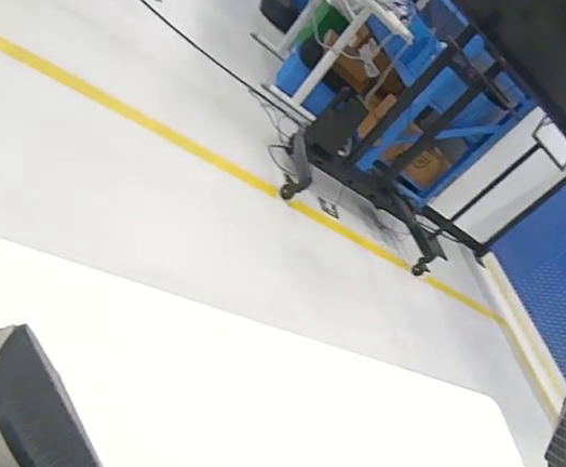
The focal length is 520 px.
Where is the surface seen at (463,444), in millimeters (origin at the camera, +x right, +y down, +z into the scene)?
(258, 297, 679)

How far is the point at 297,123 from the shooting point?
3279 millimetres

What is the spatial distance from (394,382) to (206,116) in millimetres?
2083

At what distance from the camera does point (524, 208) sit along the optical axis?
145.07 inches

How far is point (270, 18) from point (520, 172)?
2.306 meters

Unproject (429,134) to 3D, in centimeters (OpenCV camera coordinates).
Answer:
(80.0, -53.5, 291.8)

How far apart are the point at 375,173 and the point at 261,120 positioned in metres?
0.705

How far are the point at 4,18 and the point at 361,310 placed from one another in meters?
1.712

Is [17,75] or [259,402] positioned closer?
[259,402]

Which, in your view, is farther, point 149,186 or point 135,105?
point 135,105

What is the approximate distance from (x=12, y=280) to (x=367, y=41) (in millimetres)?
3376

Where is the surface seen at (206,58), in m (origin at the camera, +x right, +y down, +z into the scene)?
(-0.396, -0.908, 3.012)

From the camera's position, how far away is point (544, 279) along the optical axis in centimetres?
336.8

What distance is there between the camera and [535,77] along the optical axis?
2477mm

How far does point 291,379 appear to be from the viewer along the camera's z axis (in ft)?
1.781

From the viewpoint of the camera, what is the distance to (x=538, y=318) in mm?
3305

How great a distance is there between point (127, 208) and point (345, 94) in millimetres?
1297

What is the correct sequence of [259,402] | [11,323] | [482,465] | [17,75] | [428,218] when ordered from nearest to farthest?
[11,323]
[259,402]
[482,465]
[17,75]
[428,218]

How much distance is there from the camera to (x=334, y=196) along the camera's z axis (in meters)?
2.879

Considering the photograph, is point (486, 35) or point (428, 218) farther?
point (428, 218)

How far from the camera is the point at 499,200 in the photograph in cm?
361.6

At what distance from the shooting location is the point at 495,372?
278.8cm

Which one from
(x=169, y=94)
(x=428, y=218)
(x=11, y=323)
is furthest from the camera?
(x=428, y=218)
